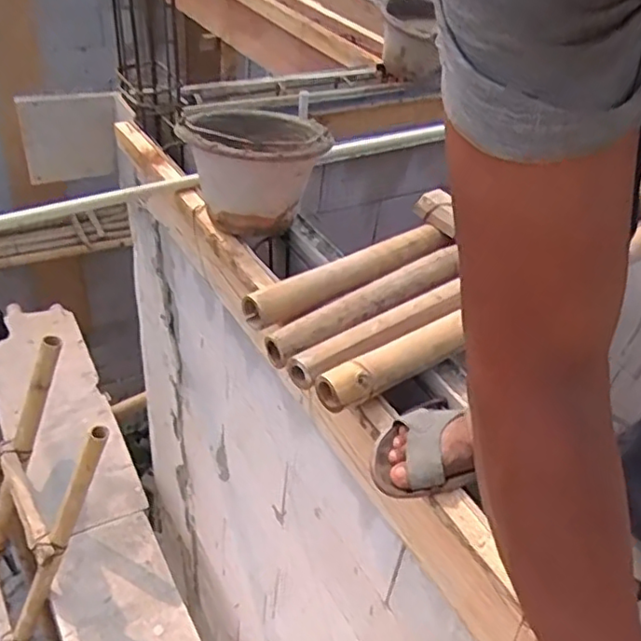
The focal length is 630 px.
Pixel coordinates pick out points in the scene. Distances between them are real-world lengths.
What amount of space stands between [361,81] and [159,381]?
1085 mm

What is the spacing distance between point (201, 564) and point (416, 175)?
1573 mm

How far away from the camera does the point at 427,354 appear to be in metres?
0.84

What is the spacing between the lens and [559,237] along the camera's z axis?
0.917 feet

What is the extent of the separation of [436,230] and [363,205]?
97.9 centimetres

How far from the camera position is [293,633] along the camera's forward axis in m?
1.52

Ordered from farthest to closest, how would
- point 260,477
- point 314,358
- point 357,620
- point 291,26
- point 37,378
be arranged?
1. point 291,26
2. point 37,378
3. point 260,477
4. point 357,620
5. point 314,358

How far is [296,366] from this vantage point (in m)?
0.80

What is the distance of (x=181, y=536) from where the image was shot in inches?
95.79

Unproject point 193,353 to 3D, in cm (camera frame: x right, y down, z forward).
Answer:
(-32.3, 8.4, 159.2)

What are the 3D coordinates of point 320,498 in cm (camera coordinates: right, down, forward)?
(-0.1, 32.6, 114.7)

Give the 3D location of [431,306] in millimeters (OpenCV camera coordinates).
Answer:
(161, -20, 909)

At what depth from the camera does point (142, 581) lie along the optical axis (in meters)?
2.13

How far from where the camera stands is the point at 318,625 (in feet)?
4.54

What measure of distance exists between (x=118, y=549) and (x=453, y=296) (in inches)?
69.06

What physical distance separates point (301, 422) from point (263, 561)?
0.67 m

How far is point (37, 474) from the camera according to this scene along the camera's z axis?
237.1 centimetres

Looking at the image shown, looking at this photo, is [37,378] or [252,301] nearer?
[252,301]

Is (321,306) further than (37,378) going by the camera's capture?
No

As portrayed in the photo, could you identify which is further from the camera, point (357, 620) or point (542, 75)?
point (357, 620)

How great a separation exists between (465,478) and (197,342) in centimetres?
93.2

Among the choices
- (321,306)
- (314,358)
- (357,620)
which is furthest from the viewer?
(357,620)

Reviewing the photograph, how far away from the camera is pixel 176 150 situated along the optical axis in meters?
1.43
